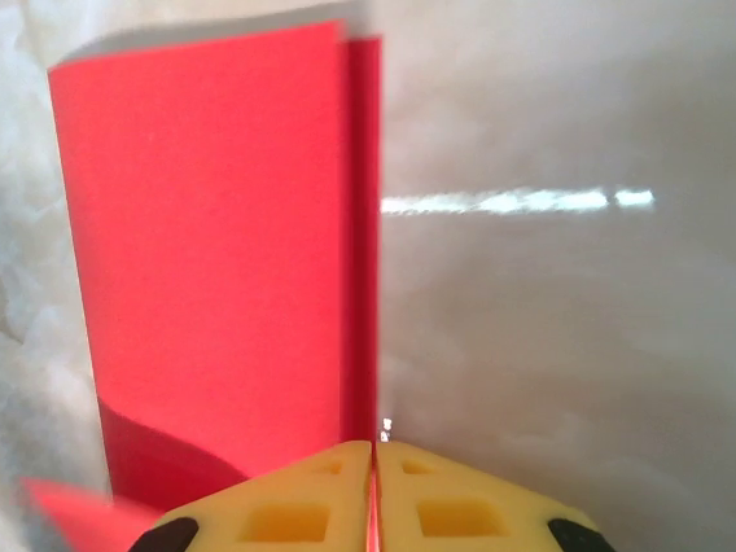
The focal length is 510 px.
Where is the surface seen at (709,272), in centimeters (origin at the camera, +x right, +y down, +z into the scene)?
(4.2, 0.0, 6.2)

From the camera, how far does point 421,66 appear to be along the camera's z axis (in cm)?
7.7

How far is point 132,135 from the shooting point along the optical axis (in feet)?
0.381

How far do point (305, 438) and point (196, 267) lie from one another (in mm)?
44

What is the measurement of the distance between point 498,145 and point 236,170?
5.2 cm

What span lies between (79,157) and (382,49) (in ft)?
0.300

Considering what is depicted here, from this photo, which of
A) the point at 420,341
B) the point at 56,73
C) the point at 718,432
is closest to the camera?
the point at 718,432

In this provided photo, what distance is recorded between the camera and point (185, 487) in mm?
136

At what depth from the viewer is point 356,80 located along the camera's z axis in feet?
0.271

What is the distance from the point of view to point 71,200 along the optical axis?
136mm

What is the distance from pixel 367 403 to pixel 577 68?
0.214 ft

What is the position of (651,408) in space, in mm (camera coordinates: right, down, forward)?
(39, 18, 69)

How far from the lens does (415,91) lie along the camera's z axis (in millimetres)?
78

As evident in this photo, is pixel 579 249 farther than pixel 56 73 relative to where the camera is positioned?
No

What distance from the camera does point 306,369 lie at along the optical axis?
0.333 ft

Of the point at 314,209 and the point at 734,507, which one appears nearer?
the point at 734,507

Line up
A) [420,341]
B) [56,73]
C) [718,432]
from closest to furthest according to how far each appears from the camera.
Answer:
[718,432] < [420,341] < [56,73]

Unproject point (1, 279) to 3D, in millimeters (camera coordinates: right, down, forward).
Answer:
(-123, 1, 171)

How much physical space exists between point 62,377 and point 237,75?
0.396 feet

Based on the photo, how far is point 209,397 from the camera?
12.1 cm

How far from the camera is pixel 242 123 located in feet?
0.319

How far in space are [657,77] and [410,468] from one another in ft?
0.212

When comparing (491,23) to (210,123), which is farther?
(210,123)
